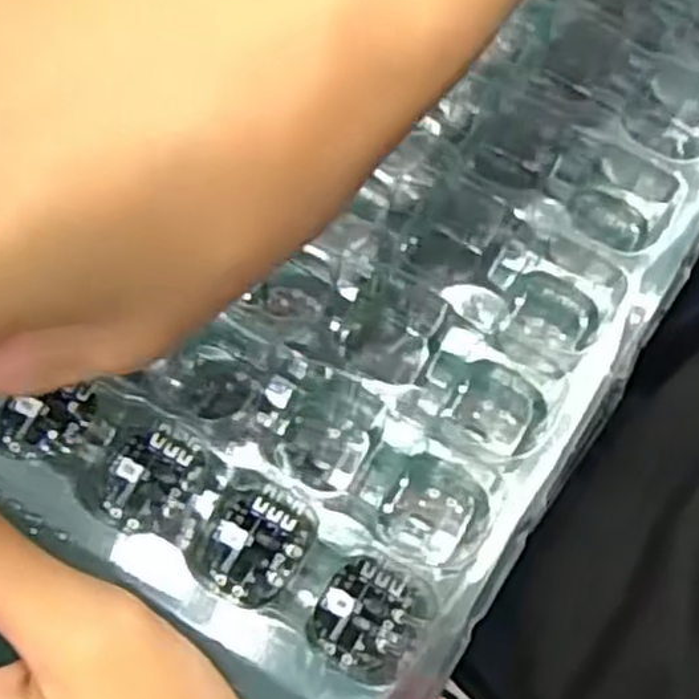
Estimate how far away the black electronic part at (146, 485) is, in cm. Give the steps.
Edges: (104, 467), (207, 467)
True span: about 2.6 cm
Span in pixels = 207 - 104 = 103 px
Focal length: about 920 px
Depth = focal length * true span / span in pixels = 920 * 2.6 / 103 = 23.2 cm
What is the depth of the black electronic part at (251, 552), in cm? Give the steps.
Edges: (287, 493), (222, 595)
True span: about 3.0 cm
Span in pixels = sqrt((287 - 222)^2 + (595 - 493)^2) = 121 px
Depth = focal length * true span / span in pixels = 920 * 3.0 / 121 = 22.8 cm
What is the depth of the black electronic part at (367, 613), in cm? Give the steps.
Edges: (397, 570), (337, 668)
True span: about 2.8 cm
Span in pixels = sqrt((397 - 337)^2 + (668 - 570)^2) = 115 px
Depth = focal length * true span / span in pixels = 920 * 2.8 / 115 = 22.4 cm
